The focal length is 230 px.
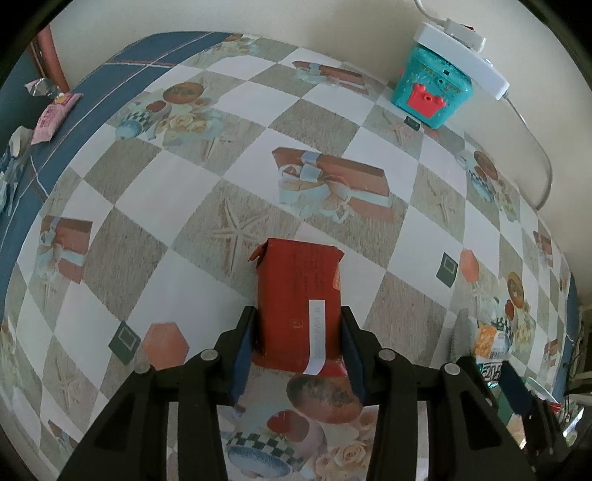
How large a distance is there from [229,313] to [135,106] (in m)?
0.245

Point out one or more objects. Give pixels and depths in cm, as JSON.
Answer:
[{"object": "patterned worktop", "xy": [184, 281], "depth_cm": 12.8}]

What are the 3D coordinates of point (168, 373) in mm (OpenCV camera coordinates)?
(-48, 45, 68)

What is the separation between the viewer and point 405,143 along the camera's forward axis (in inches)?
7.61

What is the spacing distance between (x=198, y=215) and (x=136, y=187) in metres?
0.065

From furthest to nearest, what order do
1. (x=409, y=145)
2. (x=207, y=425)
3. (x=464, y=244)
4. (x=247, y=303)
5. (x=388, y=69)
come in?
(x=388, y=69) > (x=409, y=145) > (x=464, y=244) > (x=247, y=303) > (x=207, y=425)

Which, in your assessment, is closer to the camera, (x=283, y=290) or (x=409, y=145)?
(x=283, y=290)

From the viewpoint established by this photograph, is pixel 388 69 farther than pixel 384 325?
Yes

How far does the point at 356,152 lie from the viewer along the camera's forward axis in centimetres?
17.7

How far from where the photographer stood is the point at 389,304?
14.2 cm

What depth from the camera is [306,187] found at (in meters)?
0.159

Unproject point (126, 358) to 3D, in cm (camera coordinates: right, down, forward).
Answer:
(-11.0, 6.8, 10.6)

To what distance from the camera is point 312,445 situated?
0.108 metres

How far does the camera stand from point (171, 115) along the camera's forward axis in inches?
6.49

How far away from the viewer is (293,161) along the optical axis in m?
0.164

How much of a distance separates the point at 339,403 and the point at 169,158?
0.709 ft

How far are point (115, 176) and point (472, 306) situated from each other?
0.329 metres

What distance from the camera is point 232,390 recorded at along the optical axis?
2.56 inches
